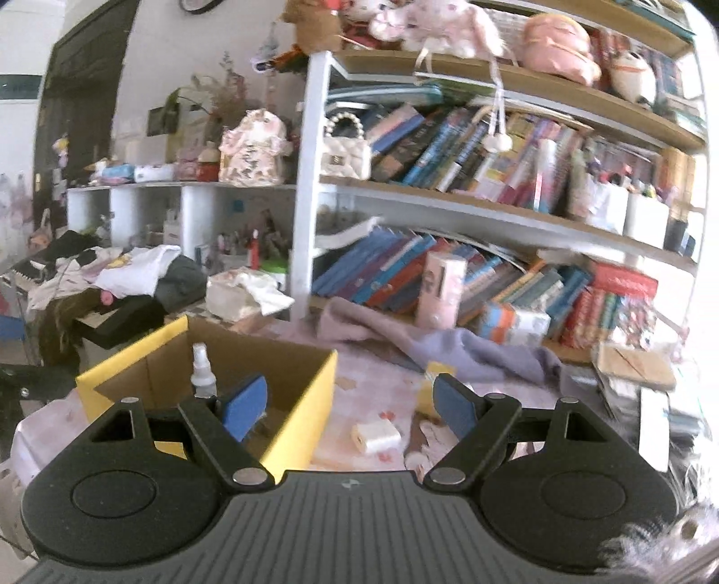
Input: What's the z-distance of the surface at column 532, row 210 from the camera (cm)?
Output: 57.5 centimetres.
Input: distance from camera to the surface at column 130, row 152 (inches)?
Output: 43.6 inches.
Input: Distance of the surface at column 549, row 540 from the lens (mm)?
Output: 36 millimetres.
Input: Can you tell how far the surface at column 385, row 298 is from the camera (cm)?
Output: 77.8 centimetres.
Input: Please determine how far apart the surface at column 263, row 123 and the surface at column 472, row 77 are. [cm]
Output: 46.3 centimetres.
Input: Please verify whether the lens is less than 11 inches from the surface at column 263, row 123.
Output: No.
